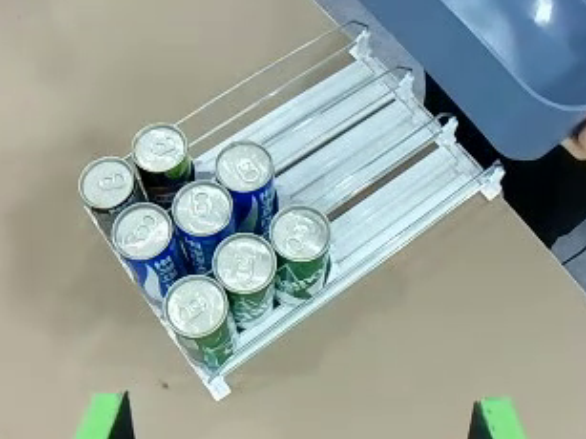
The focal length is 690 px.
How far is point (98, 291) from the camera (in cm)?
69.2
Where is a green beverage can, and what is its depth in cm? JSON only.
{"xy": [245, 262], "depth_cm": 55.5}
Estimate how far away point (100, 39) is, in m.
0.818
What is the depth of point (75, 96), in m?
0.785
